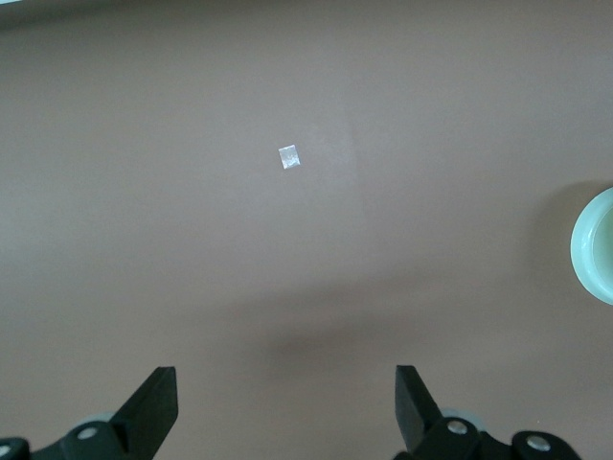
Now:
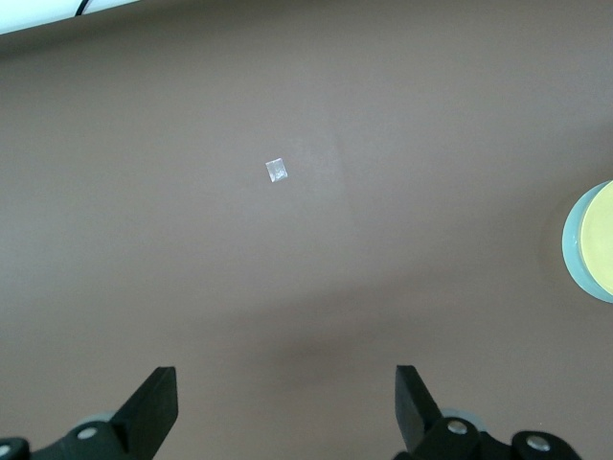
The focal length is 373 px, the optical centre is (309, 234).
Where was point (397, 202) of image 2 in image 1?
[408, 195]
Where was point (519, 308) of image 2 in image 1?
[524, 307]
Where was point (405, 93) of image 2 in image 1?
[423, 85]
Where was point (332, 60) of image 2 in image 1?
[351, 48]
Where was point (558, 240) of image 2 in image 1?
[567, 241]
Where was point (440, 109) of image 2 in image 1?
[457, 104]
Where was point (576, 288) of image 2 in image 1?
[581, 290]
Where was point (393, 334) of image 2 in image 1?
[397, 328]
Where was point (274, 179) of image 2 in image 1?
[286, 166]
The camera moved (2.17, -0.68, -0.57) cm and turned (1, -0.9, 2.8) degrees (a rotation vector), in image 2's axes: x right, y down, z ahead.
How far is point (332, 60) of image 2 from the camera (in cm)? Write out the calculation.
Same point in image 1: (351, 48)
Lens distortion: small
With the camera's turn undone = (351, 48) rotated by (-1, 0.9, -2.8) degrees = (348, 54)
Parallax in x = 348 - 332 = 16 px
Pixels from centre = 348 - 309 = 39 px
Depth = (focal length × move right - pixels from centre × move ahead) / parallax = (373 × 2.17 - 39 × (-0.57)) / 16 = (809.41 - (-22.23)) / 16 = 831.64 / 16 = 52.0 cm
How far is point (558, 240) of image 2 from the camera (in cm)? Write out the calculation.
Same point in image 1: (567, 241)
Lens distortion: small
With the camera's turn undone = (567, 241) rotated by (-1, 0.9, -2.8) degrees = (576, 235)
Parallax in x = 576 - 558 = 18 px
Pixels from centre = 576 - 309 = 267 px
Depth = (focal length × move right - pixels from centre × move ahead) / parallax = (373 × 2.17 - 267 × (-0.57)) / 18 = (809.41 - (-152.19)) / 18 = 961.6 / 18 = 53.4 cm
